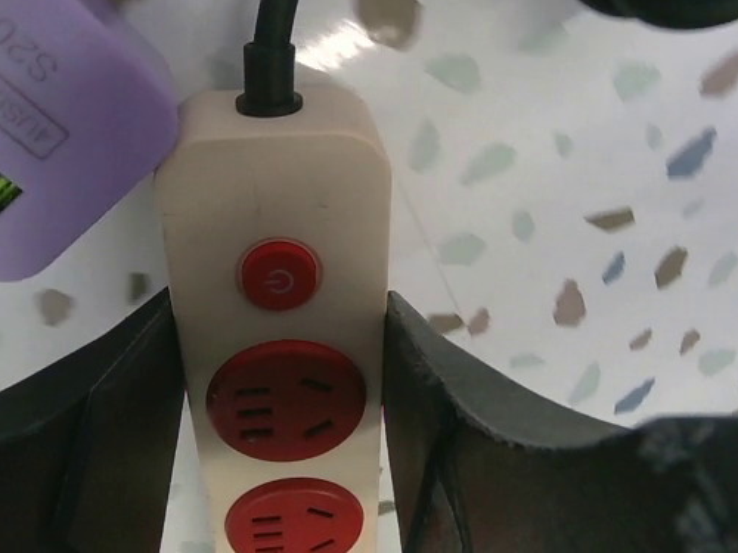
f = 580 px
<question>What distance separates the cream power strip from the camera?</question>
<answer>about 11 centimetres</answer>
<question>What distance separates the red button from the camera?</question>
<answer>about 12 centimetres</answer>
